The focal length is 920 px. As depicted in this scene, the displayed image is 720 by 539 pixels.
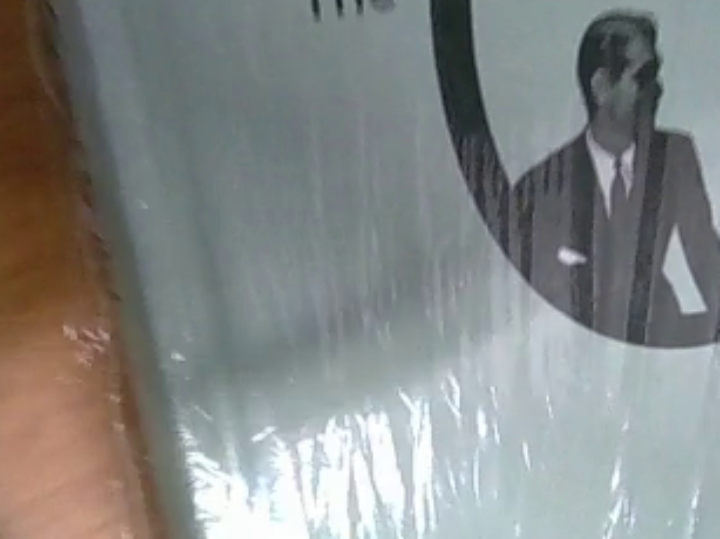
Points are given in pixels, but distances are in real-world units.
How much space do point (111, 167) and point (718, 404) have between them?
104mm

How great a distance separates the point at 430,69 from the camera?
0.11m

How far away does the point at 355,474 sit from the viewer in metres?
0.12

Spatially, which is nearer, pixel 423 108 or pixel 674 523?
pixel 423 108

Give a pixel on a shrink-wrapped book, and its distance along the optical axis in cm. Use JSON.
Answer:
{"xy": [571, 308], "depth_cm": 13.1}

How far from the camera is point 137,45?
9.7cm

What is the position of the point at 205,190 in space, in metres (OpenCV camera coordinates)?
(-0.017, -0.009, 0.103)

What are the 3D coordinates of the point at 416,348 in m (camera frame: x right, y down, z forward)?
(0.007, 0.010, 0.120)

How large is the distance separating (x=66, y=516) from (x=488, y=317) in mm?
63

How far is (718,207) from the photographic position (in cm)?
14.0

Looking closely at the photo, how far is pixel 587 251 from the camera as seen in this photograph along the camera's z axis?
0.13 metres

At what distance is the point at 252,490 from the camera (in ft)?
0.37

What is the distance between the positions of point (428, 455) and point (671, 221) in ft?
0.17

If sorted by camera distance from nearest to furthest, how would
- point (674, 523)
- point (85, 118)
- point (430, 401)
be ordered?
1. point (85, 118)
2. point (430, 401)
3. point (674, 523)

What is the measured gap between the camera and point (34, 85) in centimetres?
11.2

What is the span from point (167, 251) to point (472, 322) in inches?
1.69

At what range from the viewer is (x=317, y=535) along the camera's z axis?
4.66 inches

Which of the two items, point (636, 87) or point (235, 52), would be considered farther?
point (636, 87)
